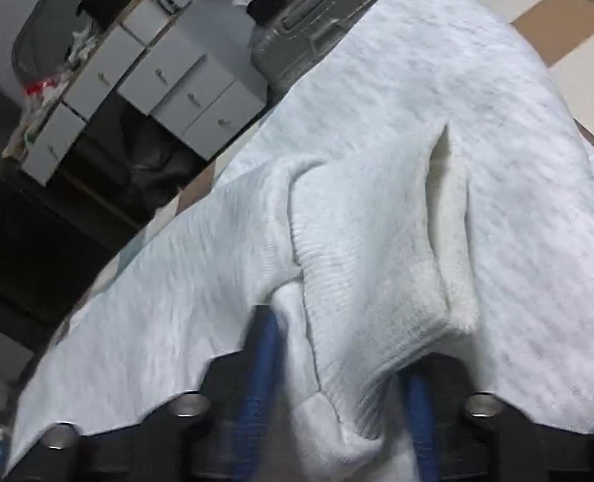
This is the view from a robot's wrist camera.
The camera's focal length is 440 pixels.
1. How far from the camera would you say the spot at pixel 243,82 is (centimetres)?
Approx. 144.9 centimetres
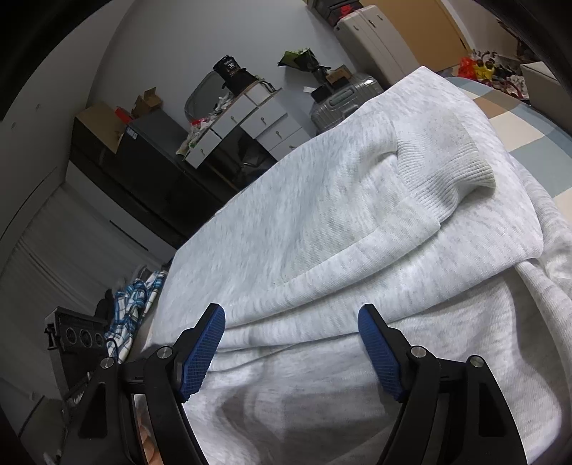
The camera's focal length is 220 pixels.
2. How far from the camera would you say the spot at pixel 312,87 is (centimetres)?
Approx. 136.4 centimetres
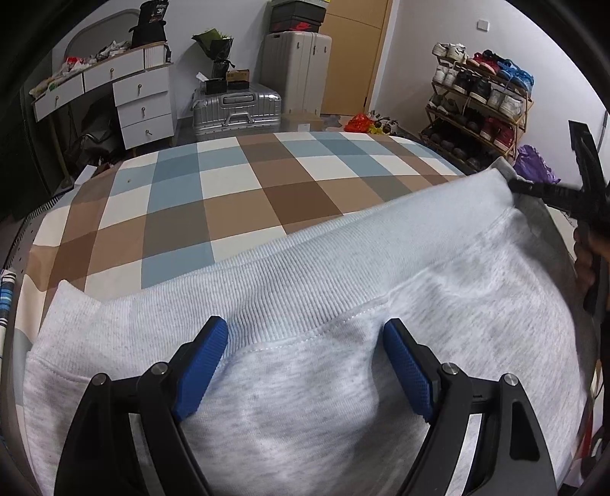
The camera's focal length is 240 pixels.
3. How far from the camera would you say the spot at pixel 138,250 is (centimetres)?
Approx. 17.1 centimetres
